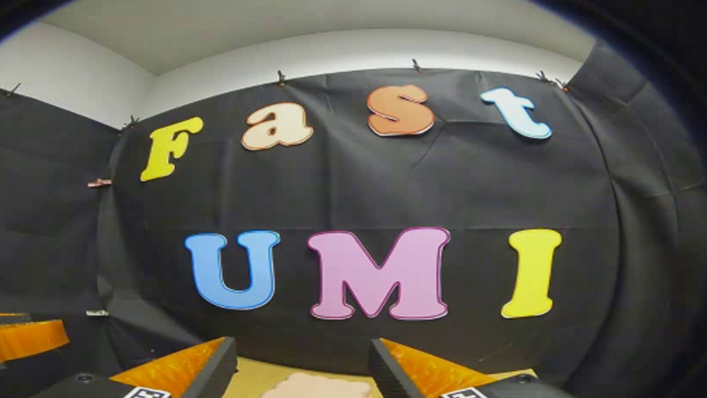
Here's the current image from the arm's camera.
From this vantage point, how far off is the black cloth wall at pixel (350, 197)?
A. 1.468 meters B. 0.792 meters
B
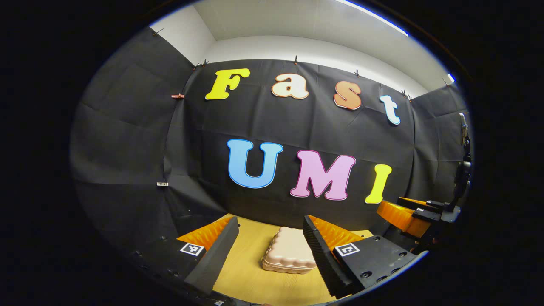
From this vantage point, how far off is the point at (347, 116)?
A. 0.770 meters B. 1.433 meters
A
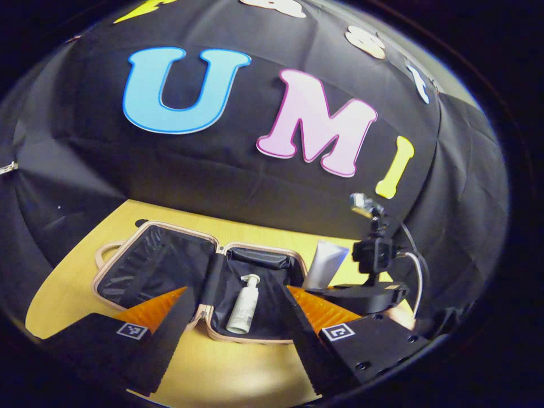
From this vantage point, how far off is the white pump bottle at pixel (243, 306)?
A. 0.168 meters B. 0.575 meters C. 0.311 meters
C
